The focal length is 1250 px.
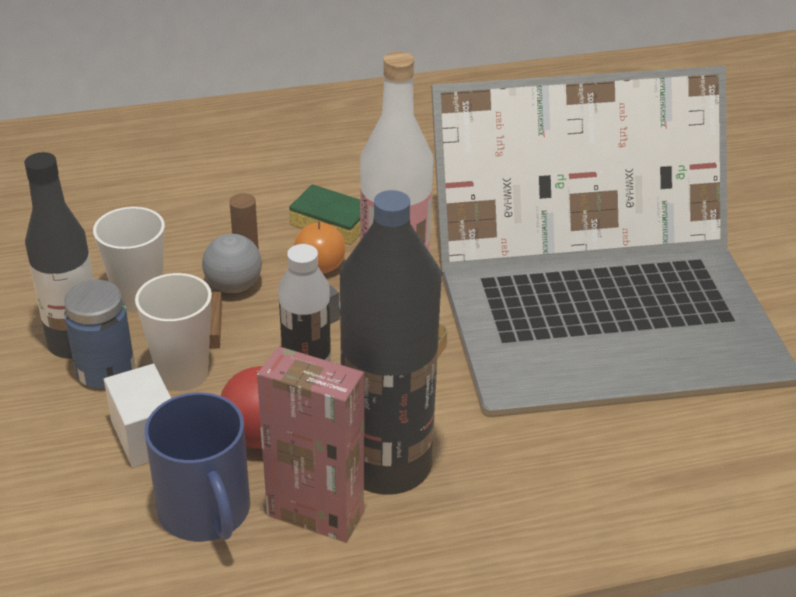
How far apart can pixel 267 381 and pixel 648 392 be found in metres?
0.438

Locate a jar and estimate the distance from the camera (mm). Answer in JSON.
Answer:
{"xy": [98, 332], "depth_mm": 1243}

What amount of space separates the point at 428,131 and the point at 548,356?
18.71 inches

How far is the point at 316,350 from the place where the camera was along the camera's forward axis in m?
1.298

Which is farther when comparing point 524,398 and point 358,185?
point 358,185

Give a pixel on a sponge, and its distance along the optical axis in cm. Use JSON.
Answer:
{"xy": [327, 211], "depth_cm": 149.9}

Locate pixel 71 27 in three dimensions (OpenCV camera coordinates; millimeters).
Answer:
(-883, -733, 3393)

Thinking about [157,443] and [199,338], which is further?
[199,338]

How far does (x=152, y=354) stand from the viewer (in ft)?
4.174

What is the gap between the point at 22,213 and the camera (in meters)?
1.531

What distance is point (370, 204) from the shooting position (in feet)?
4.297

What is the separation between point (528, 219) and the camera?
1.444 metres

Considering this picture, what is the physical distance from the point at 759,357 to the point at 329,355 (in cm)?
45.7

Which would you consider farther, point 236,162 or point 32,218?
point 236,162

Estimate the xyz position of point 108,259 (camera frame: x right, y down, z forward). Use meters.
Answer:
(-0.310, -0.042, 1.340)

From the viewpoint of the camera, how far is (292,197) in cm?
156.8

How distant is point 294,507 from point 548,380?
12.36 inches

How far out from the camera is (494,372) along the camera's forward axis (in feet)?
4.297

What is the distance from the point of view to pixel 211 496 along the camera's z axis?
1.111 metres
